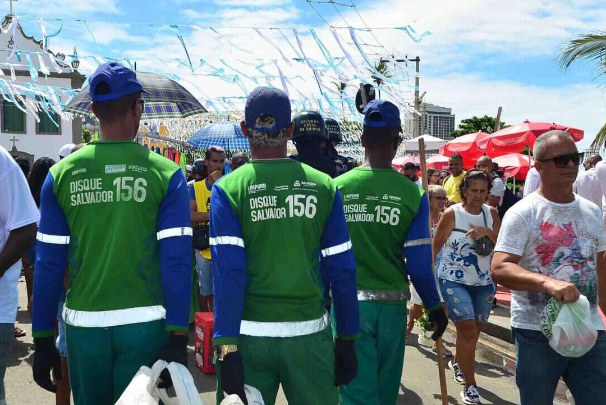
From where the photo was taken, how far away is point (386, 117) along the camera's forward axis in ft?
12.1

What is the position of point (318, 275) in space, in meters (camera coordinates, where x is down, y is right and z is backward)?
(0.33, 0.07, -2.89)

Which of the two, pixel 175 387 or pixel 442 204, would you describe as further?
pixel 442 204

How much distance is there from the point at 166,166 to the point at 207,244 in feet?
5.42

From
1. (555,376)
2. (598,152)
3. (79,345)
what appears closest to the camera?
(79,345)

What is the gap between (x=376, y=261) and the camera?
3602mm

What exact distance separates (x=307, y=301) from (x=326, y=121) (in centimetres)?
308

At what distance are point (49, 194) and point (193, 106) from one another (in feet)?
24.0

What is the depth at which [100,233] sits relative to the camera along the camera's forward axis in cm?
262

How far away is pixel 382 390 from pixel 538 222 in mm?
1267

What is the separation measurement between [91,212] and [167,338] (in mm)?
617

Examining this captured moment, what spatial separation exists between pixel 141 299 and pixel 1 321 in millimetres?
855

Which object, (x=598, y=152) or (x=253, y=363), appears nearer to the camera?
(x=253, y=363)

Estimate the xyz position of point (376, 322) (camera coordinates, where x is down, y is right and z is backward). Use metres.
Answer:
(0.67, 0.41, -3.54)

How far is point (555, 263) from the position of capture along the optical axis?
3.53 m

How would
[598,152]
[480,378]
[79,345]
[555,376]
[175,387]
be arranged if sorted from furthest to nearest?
1. [598,152]
2. [480,378]
3. [555,376]
4. [79,345]
5. [175,387]

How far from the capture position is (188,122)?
63.6 feet

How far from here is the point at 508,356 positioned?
7192mm

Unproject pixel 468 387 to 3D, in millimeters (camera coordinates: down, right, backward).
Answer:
(1540, 1380, -5328)

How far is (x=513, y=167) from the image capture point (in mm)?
16405

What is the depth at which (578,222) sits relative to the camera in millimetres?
3549

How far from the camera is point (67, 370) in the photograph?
457 cm

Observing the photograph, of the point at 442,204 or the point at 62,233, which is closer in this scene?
the point at 62,233
